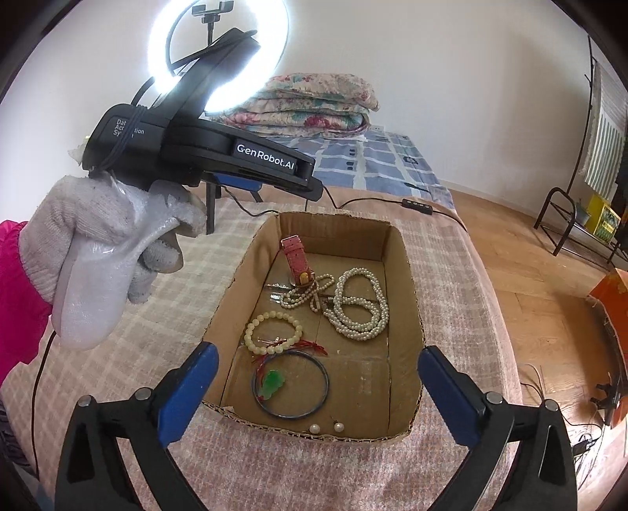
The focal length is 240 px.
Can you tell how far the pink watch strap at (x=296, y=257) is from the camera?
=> Roughly 27.7 centimetres
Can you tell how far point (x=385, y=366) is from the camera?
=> Roughly 22.2 centimetres
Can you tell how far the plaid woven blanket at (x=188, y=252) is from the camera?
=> Roughly 35.5 centimetres
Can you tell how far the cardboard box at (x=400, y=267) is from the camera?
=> Roughly 26.8 centimetres
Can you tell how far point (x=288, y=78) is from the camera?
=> Roughly 80.7 centimetres
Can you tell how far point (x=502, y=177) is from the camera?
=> Roughly 124.6 centimetres
